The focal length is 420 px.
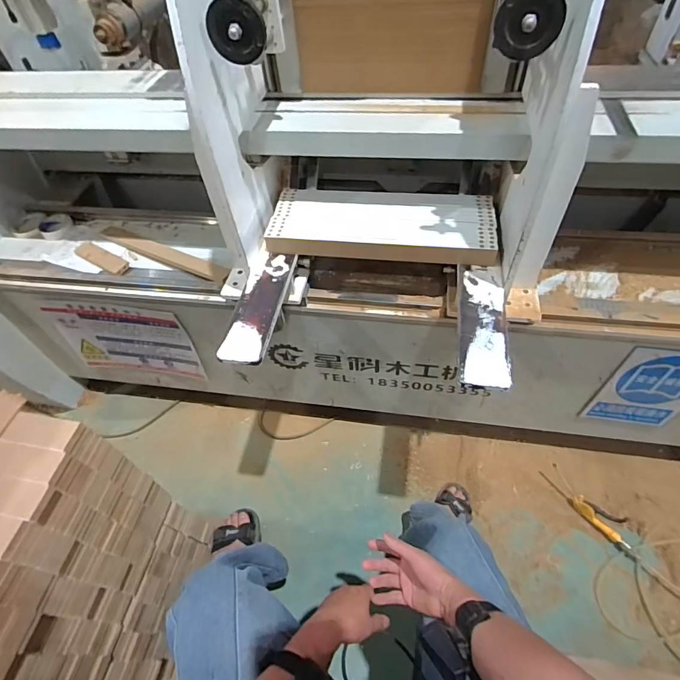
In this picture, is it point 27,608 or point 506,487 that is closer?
point 27,608

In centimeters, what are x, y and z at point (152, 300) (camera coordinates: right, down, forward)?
(-43.5, -9.3, 98.1)

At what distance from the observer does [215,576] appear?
0.553 meters

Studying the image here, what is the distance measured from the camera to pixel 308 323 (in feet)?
3.138

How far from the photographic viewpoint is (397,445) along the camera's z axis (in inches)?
48.98

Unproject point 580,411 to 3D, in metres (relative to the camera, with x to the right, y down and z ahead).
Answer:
(0.593, 0.176, 1.041)

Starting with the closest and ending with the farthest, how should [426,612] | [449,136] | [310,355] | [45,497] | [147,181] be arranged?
[45,497]
[426,612]
[449,136]
[310,355]
[147,181]

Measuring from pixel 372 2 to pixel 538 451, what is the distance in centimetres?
110.9

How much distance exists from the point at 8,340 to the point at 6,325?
0.041 metres

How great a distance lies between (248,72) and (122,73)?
0.371 meters

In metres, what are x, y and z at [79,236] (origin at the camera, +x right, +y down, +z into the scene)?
(-0.660, -0.263, 1.069)

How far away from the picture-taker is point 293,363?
1.089m

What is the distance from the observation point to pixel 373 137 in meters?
0.742

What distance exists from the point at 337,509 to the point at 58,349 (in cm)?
92.4

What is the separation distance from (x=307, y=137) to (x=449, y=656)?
0.794 meters

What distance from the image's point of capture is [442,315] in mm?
844

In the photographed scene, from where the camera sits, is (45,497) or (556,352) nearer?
(45,497)

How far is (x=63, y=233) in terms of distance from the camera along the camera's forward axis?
107.5 cm

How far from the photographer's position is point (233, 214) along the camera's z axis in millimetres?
707

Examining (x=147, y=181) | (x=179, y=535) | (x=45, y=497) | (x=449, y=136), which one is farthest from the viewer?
(x=147, y=181)

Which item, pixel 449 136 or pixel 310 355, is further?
pixel 310 355

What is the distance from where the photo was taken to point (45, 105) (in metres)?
0.892

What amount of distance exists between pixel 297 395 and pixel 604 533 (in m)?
0.857
